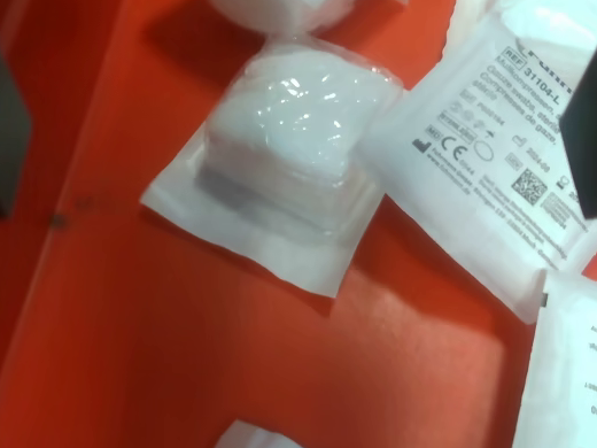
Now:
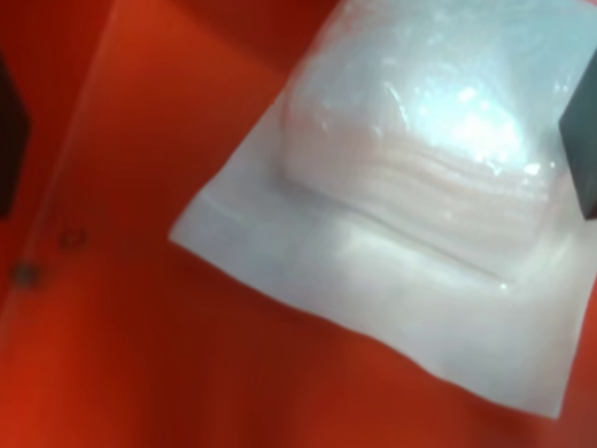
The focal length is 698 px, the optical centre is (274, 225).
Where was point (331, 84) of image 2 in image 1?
[230, 119]
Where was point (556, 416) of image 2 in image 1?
[335, 297]
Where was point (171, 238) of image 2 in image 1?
[141, 201]
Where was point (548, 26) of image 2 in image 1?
[352, 90]
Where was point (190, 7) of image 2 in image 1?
[157, 52]
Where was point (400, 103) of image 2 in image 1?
[265, 133]
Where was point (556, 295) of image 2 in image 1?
[347, 238]
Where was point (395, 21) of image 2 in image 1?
[268, 84]
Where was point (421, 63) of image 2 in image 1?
[279, 110]
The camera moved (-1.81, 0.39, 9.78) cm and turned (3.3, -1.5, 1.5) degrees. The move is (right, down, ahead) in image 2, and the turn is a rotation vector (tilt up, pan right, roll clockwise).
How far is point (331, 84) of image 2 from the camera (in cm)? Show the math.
Match in image 1: (230, 119)
Lens distortion: small
Without the rotation = (230, 119) rotated by (-3.3, 1.5, -1.5) degrees = (246, 161)
Shift in x = 246 - 331 = -85 px
Pixels from centre = 246 - 274 = -28 px
Depth = (focal length * move right - pixels from centre * move ahead) / shift = (698 * (-1.81) - (-28) * 9.78) / (-85) = (-1263.38 - (-273.84)) / (-85) = -989.54 / (-85) = 11.6 cm
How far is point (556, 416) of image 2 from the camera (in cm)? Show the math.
Match in image 1: (335, 297)
Lens distortion: small
Without the rotation = (335, 297) rotated by (-3.3, 1.5, -1.5) degrees = (356, 336)
Shift in x = 356 - 556 = -200 px
Pixels from centre = 356 - 274 = 82 px
Depth = (focal length * move right - pixels from centre * move ahead) / shift = (698 * (-1.81) - 82 * 9.78) / (-200) = (-1263.38 - 801.96) / (-200) = -2065.34 / (-200) = 10.3 cm
